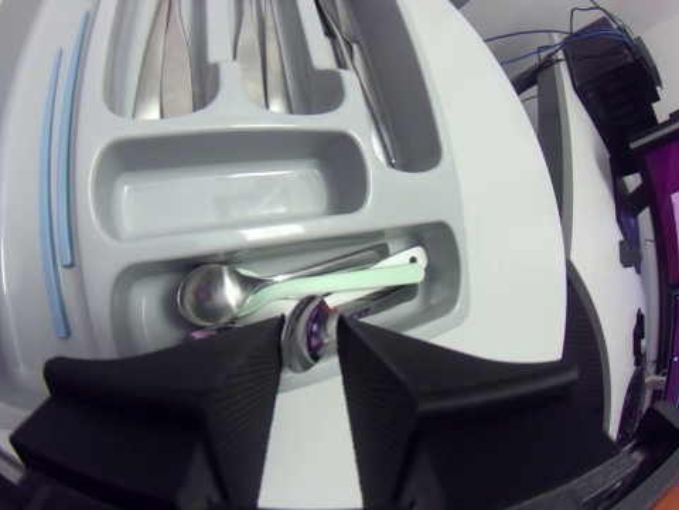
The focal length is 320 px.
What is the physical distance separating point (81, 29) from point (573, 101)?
0.845 m

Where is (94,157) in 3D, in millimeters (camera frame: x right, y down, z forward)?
(-96, -37, 95)

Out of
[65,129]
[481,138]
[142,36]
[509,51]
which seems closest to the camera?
[65,129]

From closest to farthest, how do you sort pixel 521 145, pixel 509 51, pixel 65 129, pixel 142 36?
pixel 65 129 < pixel 142 36 < pixel 521 145 < pixel 509 51

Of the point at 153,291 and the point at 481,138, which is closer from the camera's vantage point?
the point at 153,291

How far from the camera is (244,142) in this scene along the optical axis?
0.447ft

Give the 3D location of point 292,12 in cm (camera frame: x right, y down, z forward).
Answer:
(-3.0, -17.1, 17.9)

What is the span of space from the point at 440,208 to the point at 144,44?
0.689 feet

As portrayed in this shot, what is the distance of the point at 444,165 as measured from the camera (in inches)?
7.28

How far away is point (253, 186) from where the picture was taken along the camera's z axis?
0.524ft

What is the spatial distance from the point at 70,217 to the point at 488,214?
0.312 m

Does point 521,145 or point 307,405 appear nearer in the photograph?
point 307,405

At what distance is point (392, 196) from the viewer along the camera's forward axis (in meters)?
0.165

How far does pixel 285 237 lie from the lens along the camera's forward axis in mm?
136

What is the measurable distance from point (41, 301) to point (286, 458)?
161mm

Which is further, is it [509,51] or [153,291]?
[509,51]

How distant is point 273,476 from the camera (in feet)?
0.510

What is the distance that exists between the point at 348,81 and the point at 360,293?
0.384ft

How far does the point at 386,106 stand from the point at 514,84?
90.8cm

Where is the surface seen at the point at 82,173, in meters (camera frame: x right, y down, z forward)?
(-0.099, -0.031, 0.093)

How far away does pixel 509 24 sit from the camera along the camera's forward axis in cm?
66.2

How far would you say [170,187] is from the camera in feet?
0.456

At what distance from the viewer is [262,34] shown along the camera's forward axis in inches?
7.23
